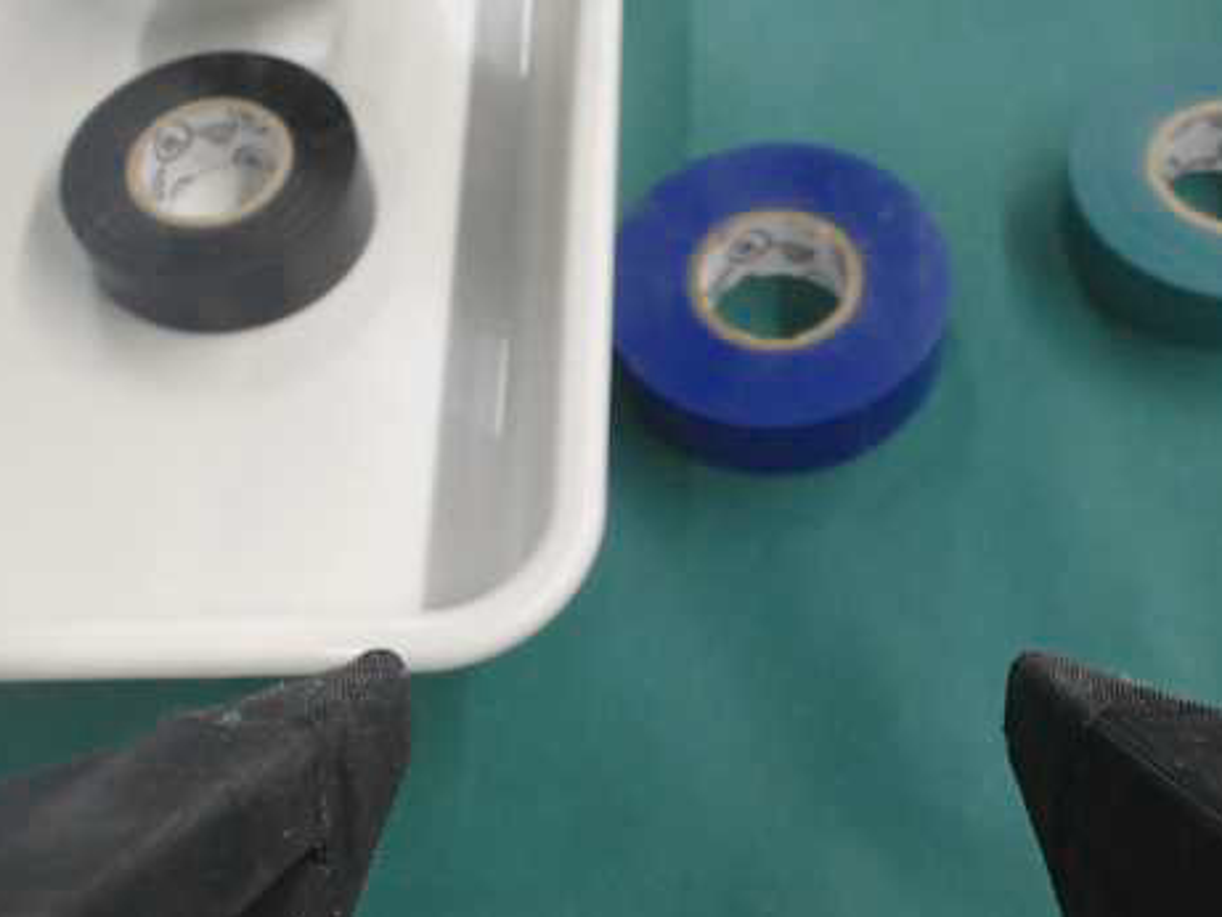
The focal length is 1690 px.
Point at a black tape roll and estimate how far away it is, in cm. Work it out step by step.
Position in the image: (216, 186)
Edges: (77, 235), (358, 150)
Size in the image = √((358 - 77)² + (235 - 150)²) = 294 px
True size ≈ 6.4 cm
Depth = focal length × true size / size in the image = 1690 × 6.4 / 294 = 36.8 cm
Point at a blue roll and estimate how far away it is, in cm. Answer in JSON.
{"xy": [746, 398], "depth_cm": 34.4}
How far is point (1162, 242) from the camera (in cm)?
35.6
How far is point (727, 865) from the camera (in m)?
0.32
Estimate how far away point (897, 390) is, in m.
0.34
